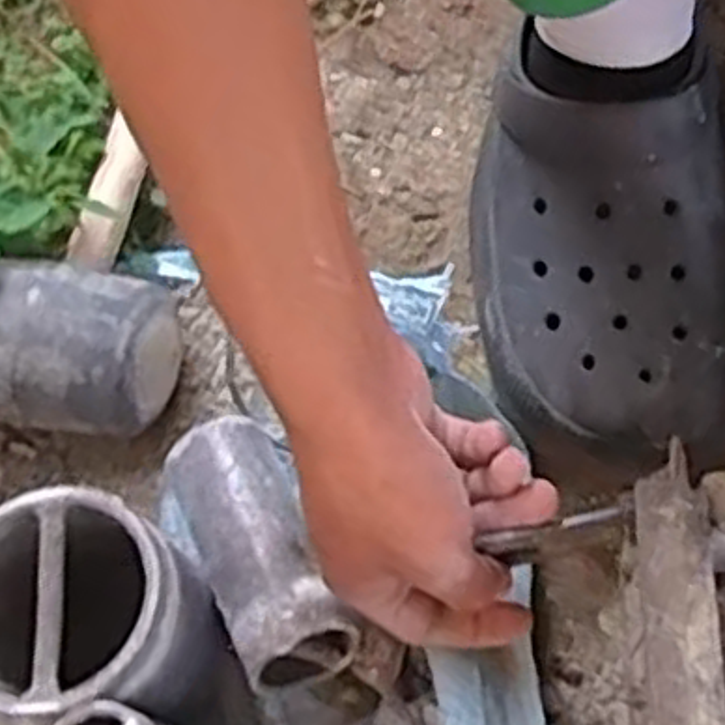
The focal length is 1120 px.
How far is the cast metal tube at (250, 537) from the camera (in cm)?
44.9
